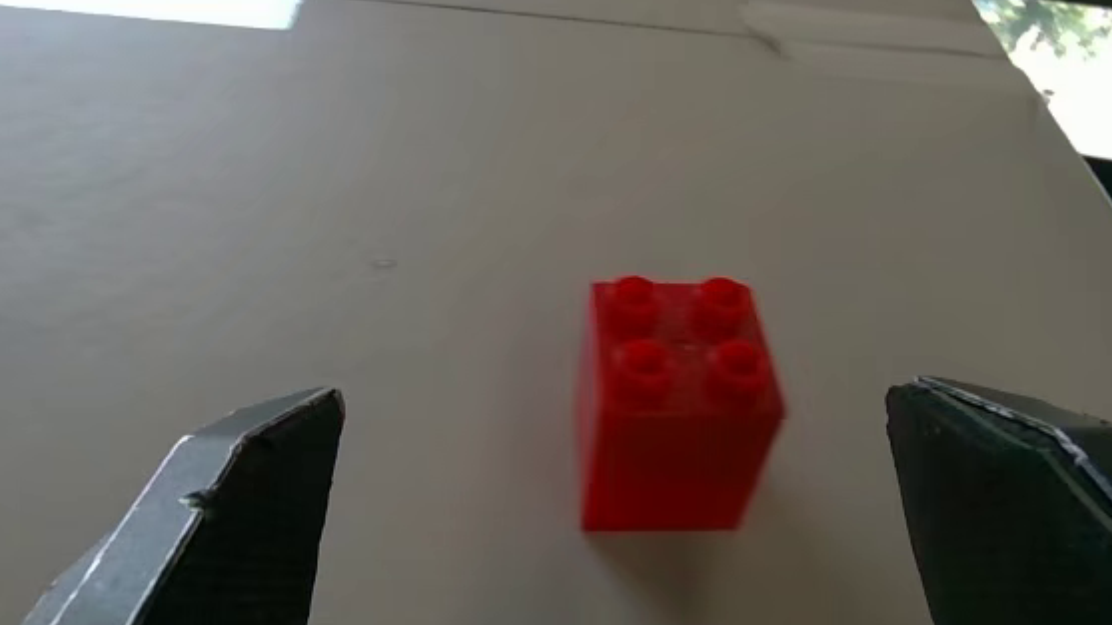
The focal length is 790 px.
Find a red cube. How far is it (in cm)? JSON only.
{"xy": [677, 402], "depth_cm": 12.9}
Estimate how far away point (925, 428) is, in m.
0.089
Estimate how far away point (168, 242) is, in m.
0.203
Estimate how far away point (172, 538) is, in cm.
6.2
